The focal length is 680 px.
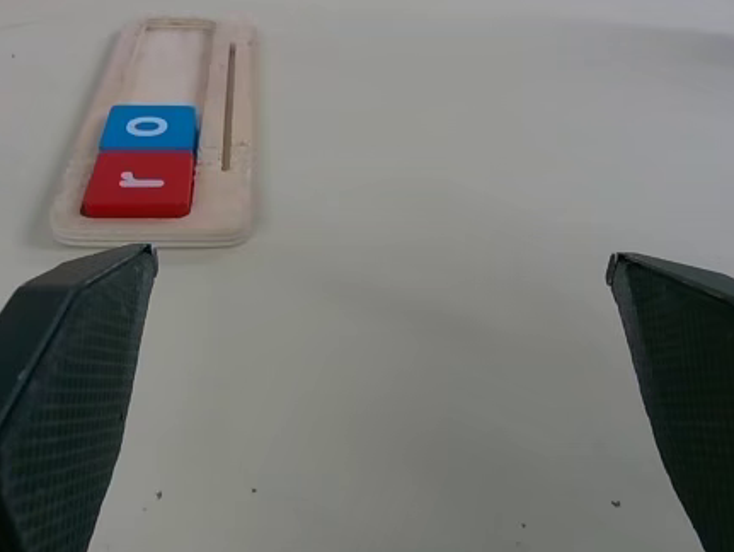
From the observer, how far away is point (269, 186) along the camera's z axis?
9.77 inches

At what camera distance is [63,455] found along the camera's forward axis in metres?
0.069

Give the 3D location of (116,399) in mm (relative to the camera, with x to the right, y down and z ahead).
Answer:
(-32, 16, 84)

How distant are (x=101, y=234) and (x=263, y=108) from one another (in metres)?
0.102

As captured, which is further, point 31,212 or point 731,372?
point 31,212

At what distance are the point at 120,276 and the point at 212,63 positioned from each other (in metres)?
0.251

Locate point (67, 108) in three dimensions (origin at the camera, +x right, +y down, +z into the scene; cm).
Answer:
(-12.8, -7.2, 27.6)

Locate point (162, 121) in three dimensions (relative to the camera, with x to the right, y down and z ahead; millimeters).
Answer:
(-81, -61, 259)

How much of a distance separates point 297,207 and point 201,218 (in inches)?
1.35

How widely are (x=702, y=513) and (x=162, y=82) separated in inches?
10.95

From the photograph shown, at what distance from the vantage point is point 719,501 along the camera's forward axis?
78 mm

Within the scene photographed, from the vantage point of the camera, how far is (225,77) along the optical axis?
0.994ft

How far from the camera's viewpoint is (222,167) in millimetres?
250

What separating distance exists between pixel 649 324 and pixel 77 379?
7.4cm

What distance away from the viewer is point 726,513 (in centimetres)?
7.7

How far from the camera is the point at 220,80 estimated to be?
30.1 cm

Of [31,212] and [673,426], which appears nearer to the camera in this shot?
[673,426]

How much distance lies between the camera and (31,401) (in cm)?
6.2

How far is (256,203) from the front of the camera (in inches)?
9.45

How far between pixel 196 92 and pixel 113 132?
5.4 cm
